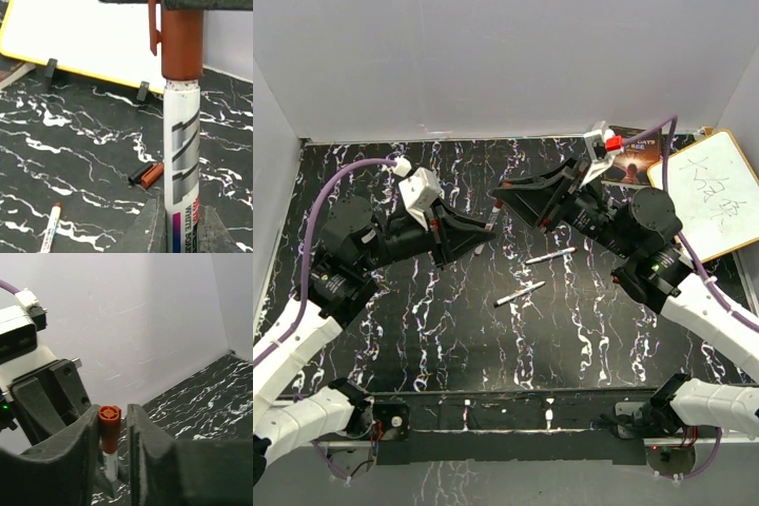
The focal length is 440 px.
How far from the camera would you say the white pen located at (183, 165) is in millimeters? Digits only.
118
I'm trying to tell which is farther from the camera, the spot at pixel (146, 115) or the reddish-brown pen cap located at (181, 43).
spot at pixel (146, 115)
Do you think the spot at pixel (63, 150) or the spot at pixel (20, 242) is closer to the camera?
spot at pixel (20, 242)
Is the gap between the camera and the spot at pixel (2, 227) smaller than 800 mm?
Yes.
